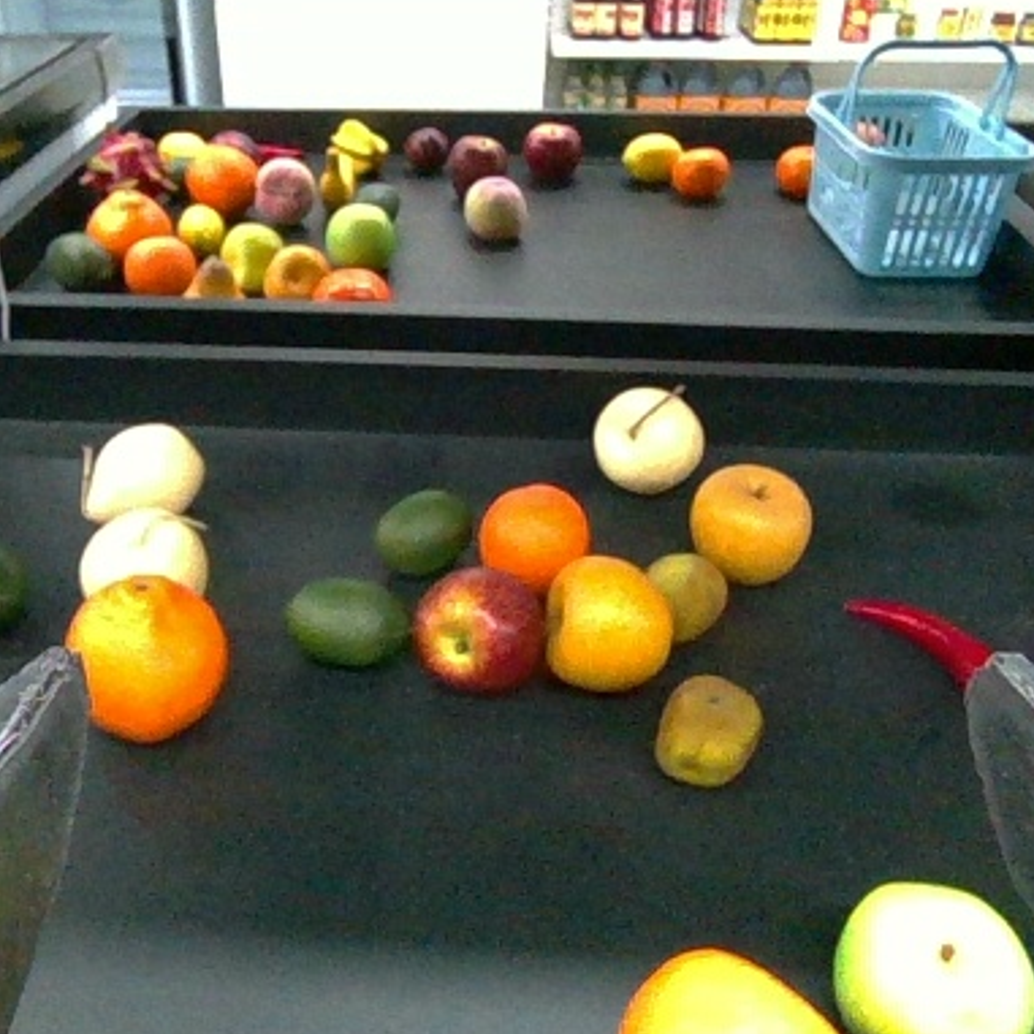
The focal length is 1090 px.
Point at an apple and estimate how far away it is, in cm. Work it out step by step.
Pixel: (481, 630)
Edge pixels: (413, 630), (544, 630)
Size in the image = 544 − 413 = 131 px
Actual size ≈ 8.3 cm
Depth = focal length × actual size ÷ size in the image = 1090 × 8.3 ÷ 131 = 69.1 cm
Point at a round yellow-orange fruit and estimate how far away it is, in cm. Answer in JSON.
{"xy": [609, 625], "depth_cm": 67.6}
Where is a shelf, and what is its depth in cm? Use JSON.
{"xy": [375, 875], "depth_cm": 58.4}
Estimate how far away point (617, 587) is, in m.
0.691
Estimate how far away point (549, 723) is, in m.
0.676
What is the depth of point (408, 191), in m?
1.732
